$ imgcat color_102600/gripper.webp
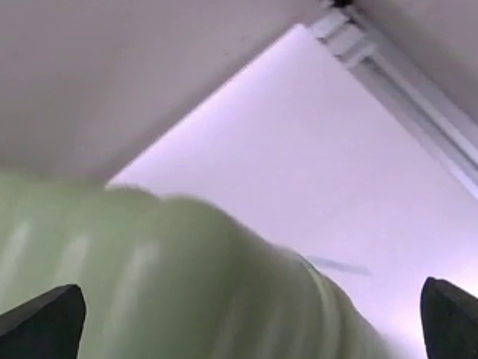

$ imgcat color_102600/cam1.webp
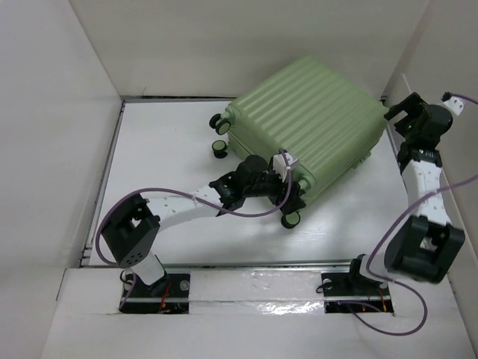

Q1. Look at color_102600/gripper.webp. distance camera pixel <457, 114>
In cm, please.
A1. 46 centimetres.

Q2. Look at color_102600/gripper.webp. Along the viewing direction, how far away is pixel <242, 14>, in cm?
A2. 52 centimetres.

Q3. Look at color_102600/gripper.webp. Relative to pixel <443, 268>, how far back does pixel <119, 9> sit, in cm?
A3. 8 centimetres.

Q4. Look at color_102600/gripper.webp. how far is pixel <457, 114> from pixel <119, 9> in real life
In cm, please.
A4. 27 centimetres.

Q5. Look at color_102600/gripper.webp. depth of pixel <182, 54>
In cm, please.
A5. 53 centimetres.

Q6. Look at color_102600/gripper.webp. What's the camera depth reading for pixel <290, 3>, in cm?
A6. 53 centimetres.

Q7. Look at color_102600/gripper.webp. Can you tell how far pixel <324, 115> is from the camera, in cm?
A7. 52 centimetres.

